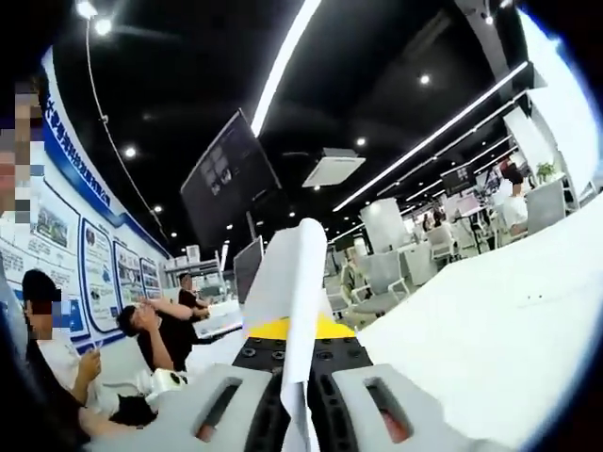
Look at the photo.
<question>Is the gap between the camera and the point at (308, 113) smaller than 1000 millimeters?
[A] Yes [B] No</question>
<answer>B</answer>
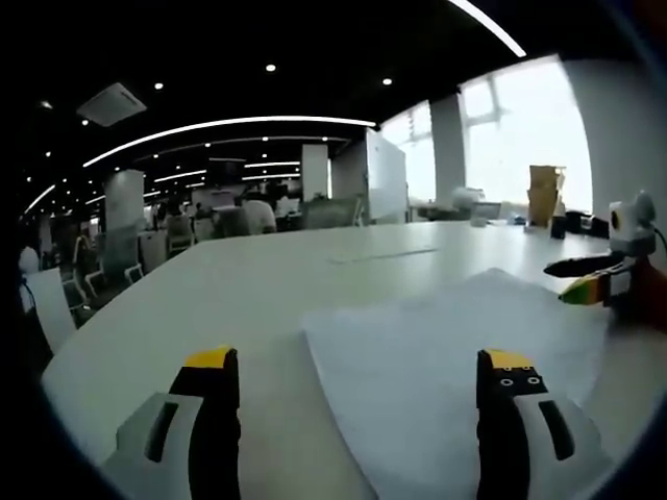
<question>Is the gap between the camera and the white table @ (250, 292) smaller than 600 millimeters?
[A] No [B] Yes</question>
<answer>B</answer>
